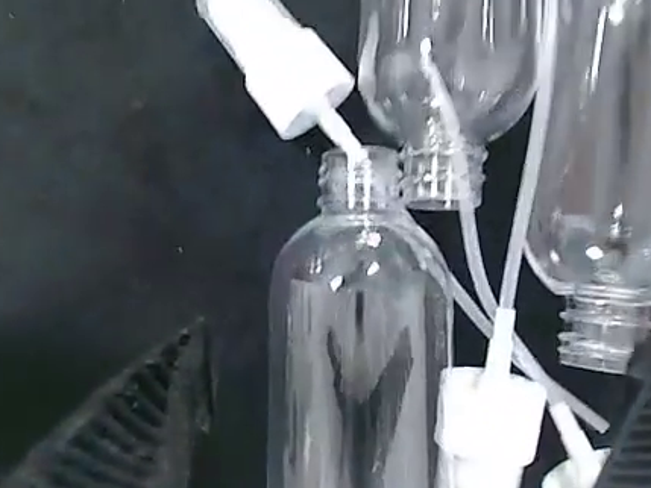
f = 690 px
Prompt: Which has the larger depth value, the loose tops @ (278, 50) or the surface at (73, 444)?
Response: It's the loose tops @ (278, 50).

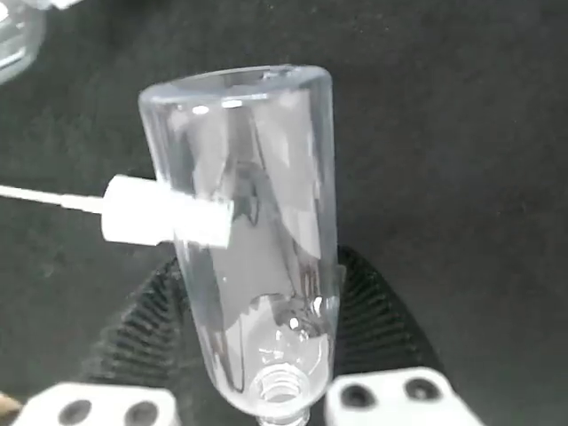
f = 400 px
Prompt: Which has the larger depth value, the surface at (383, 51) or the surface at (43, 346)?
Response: It's the surface at (43, 346).

